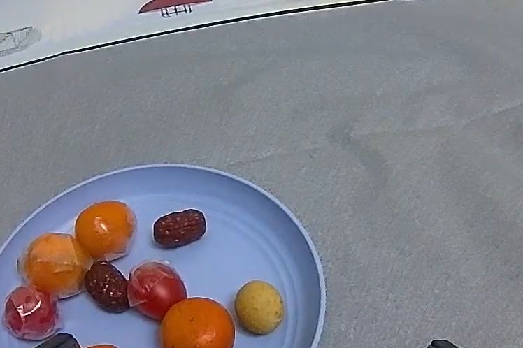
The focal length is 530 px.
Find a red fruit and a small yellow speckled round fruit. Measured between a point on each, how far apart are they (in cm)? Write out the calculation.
Red fruit: pixel (154, 287), depth ≈ 27.9 cm
Small yellow speckled round fruit: pixel (259, 306), depth ≈ 27.4 cm
Difference in the image plane ≈ 5.7 cm
Depth difference = 27.9 - 27.4 = 0.5 cm
Straight-line distance = sqrt(difference in the image plane^2 + depth difference^2) = sqrt(5.7^2 + 0.5^2) = 5.7 cm
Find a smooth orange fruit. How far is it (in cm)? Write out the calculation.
Position in the image: (197, 328)
Opposite edges: (160, 335), (235, 332)
Apparent size = sqrt((235 - 160)^2 + (335 - 332)^2) = 75 px
Actual size ≈ 3.9 cm
Distance = focal length * actual size / apparent size = 530 * 3.9 / 75 = 27.6 cm
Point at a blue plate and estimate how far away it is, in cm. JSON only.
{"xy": [256, 240], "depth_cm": 32.1}
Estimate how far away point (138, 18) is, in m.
0.535
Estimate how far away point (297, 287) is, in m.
0.292
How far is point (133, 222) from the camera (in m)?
0.322
